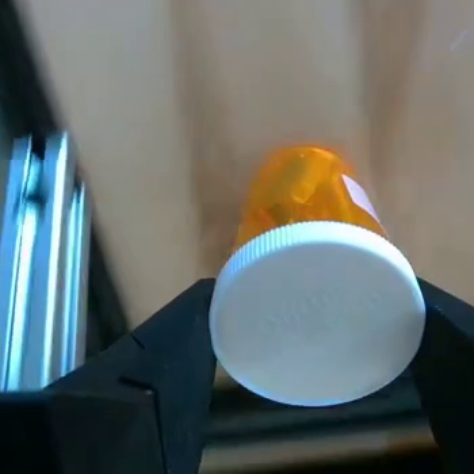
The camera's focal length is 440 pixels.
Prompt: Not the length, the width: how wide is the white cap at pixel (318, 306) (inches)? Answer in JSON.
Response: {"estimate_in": 1.7}

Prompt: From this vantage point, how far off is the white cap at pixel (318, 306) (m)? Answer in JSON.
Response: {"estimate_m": 0.087}

